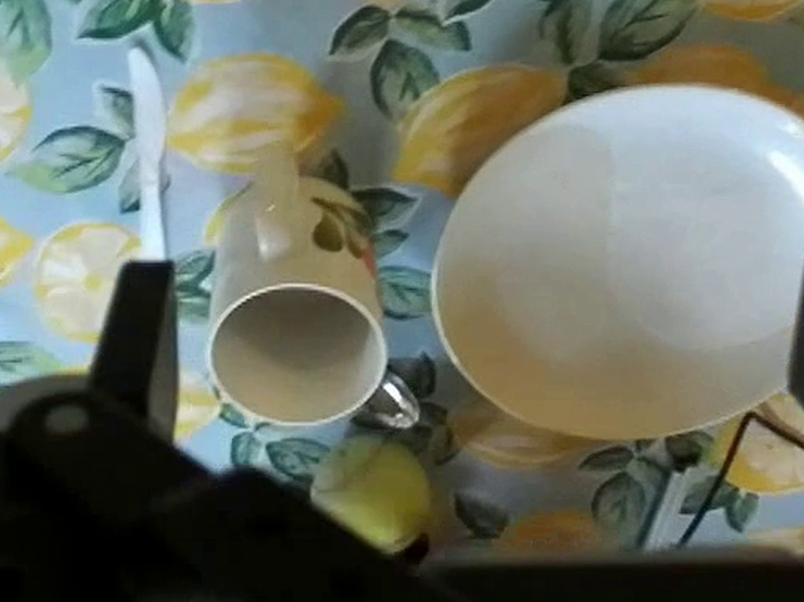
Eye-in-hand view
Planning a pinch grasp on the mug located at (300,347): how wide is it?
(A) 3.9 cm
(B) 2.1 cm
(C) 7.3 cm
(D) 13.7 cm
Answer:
(C)
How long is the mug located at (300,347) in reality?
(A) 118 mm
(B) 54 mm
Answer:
(A)
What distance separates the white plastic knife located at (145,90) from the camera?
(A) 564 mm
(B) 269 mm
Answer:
(A)
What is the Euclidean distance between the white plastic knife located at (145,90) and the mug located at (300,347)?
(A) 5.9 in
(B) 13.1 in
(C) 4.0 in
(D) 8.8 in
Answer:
(A)
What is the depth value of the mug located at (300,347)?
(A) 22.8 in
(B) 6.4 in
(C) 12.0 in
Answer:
(A)
